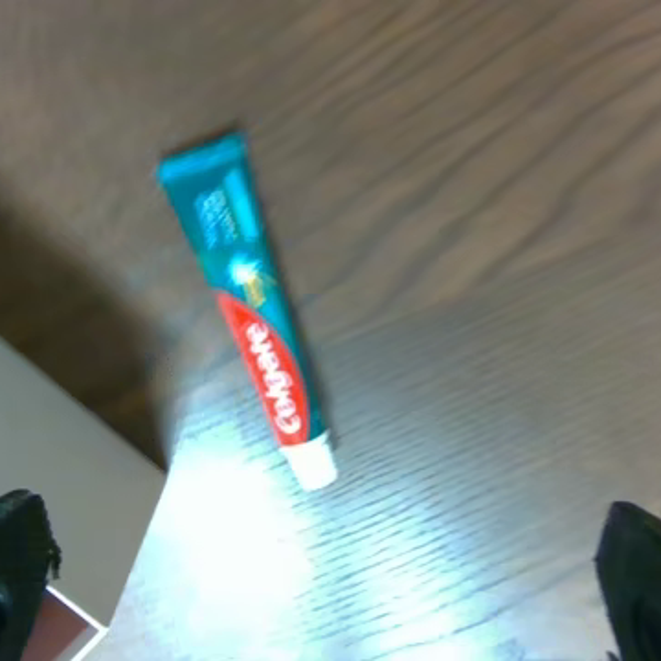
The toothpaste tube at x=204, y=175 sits 17 cm from the gripper's fingertips.
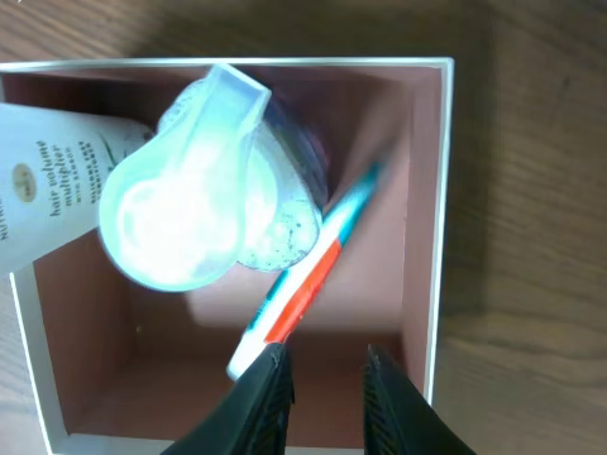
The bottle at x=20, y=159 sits 13 cm from the gripper's fingertips.
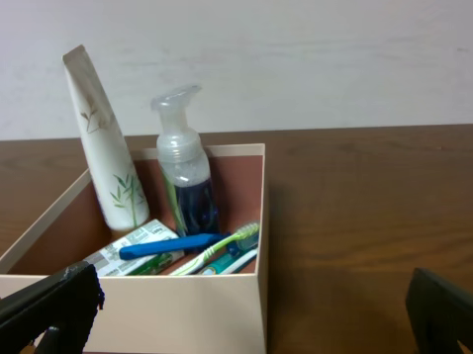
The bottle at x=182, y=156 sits 21 cm from the gripper's fingertips.
